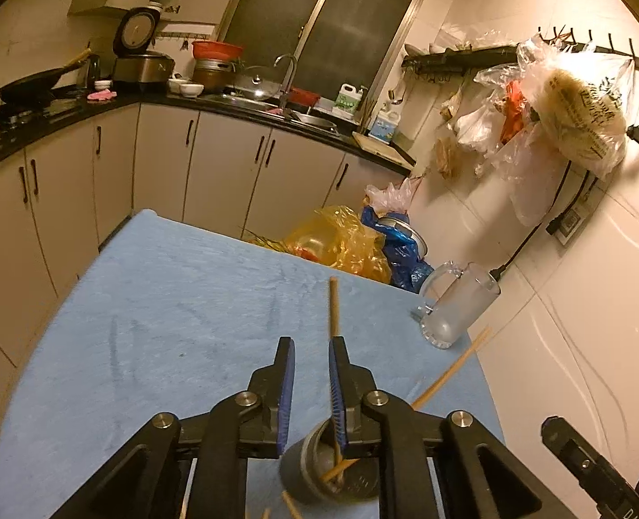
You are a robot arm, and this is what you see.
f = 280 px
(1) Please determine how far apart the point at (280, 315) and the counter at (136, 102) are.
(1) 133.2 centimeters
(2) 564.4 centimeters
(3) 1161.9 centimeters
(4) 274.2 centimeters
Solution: 1
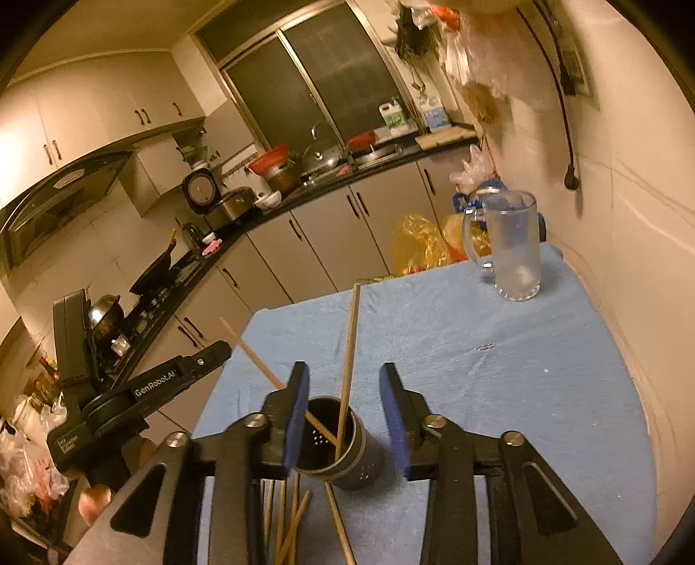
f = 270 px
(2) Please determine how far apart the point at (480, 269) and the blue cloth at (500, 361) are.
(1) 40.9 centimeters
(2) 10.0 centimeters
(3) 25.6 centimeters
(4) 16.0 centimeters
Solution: 4
